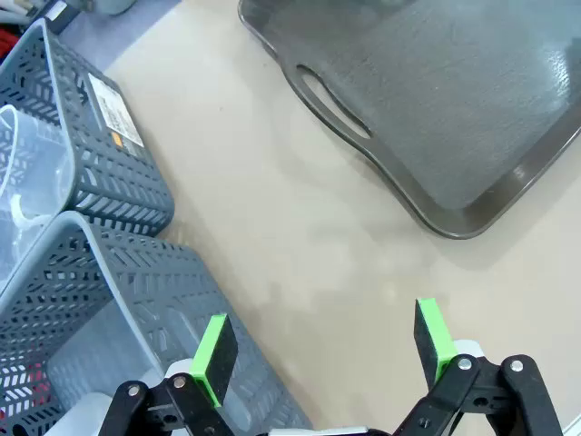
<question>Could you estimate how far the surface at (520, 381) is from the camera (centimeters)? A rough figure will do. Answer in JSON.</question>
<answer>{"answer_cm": 7}</answer>
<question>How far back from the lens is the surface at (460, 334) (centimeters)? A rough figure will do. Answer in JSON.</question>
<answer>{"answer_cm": 22}</answer>
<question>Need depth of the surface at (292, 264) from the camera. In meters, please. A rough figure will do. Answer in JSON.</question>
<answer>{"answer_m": 0.25}</answer>
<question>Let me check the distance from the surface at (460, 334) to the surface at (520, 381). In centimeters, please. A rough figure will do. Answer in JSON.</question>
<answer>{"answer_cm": 16}</answer>
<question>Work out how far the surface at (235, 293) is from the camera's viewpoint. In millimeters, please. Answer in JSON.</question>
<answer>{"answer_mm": 261}</answer>
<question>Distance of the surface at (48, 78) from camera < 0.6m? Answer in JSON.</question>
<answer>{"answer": true}</answer>
